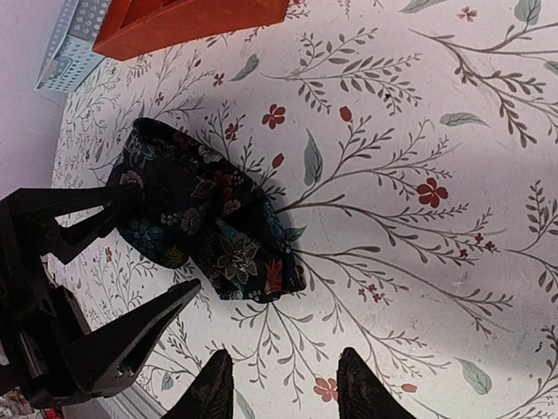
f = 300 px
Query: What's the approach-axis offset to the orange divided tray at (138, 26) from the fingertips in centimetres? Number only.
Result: 20.2
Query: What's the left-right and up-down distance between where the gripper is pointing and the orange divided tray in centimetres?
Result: left by 12.9, then up by 14.4
